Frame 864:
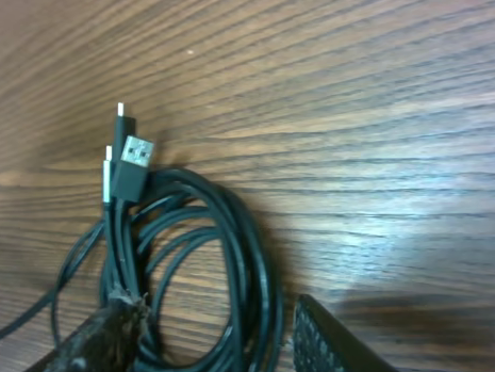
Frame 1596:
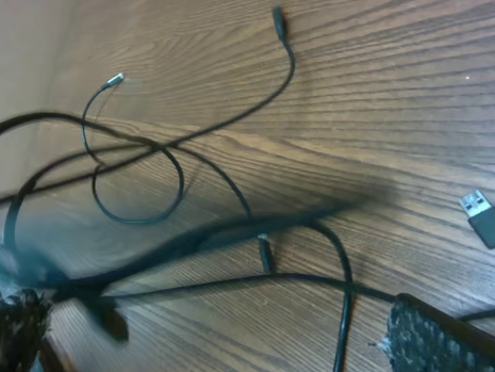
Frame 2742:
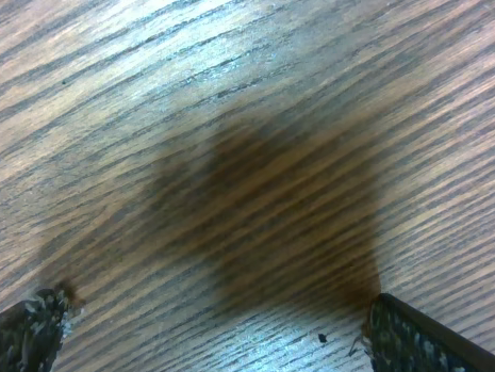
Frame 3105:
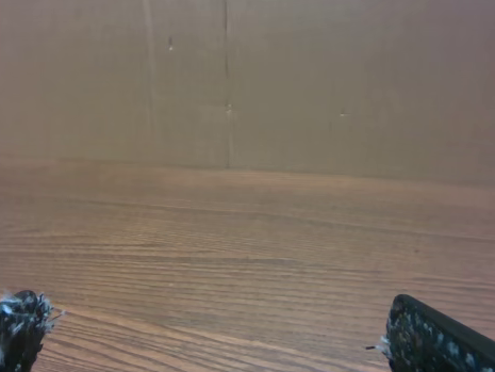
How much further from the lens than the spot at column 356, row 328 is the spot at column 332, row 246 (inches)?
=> 4.5
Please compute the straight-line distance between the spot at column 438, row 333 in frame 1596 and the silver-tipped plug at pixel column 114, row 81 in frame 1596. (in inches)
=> 23.5
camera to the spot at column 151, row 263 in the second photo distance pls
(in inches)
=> 15.2
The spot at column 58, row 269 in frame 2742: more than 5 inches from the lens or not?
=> No.
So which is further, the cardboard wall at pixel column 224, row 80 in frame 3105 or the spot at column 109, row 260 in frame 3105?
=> cardboard wall at pixel column 224, row 80 in frame 3105
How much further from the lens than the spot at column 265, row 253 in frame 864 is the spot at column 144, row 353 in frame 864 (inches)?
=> 1.0
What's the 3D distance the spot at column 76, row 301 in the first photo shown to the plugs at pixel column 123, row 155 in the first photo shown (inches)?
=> 4.0
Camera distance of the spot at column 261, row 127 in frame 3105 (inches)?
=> 24.3
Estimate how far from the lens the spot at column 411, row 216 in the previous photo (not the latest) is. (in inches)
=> 3.8
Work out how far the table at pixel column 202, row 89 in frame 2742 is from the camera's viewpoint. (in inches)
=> 3.5
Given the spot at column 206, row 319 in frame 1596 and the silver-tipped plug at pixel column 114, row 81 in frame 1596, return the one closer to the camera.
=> spot at column 206, row 319 in frame 1596
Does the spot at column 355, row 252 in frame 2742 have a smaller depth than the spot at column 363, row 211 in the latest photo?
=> Yes.
